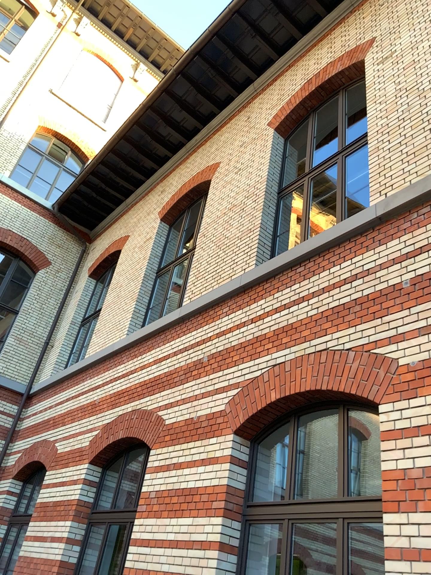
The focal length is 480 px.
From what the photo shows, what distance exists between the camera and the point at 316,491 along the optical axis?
4.22 meters

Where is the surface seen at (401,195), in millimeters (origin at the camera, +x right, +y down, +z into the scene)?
(1755, -809, 4473)

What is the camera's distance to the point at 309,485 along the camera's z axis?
4.30 metres

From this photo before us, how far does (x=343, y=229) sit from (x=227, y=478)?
9.05 ft

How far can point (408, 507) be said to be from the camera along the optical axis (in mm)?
3127

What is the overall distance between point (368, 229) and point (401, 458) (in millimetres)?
2321

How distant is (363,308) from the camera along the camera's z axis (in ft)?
14.3

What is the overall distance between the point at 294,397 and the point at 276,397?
191mm

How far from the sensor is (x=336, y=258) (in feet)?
16.2

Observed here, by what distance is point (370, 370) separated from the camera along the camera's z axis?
3953 mm

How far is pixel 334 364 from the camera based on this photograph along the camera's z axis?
4.30m

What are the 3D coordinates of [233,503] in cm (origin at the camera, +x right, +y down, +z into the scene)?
(18, 210, 452)

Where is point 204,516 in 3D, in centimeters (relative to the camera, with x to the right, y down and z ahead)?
(-11, 237, 481)

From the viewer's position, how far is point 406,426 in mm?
3414

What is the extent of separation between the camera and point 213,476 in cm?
483
